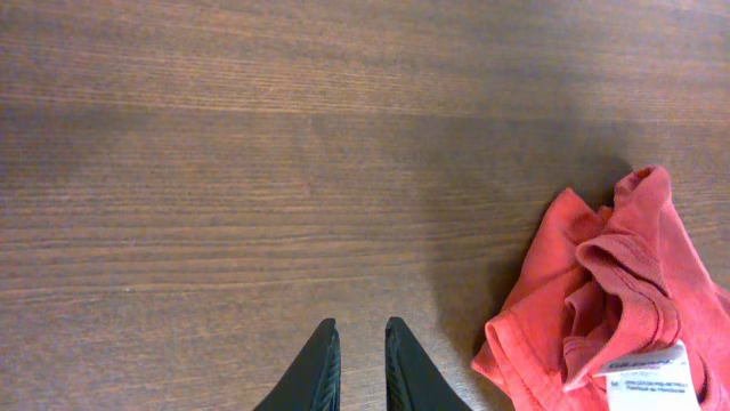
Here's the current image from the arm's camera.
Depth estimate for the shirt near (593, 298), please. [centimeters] 22.4 cm
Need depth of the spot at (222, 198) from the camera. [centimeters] 21.3 cm
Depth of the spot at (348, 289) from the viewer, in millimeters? 223 mm
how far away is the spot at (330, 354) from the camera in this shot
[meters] 0.079 m
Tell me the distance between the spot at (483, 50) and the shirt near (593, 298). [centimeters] 18.9 cm
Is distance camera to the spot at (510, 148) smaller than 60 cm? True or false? true
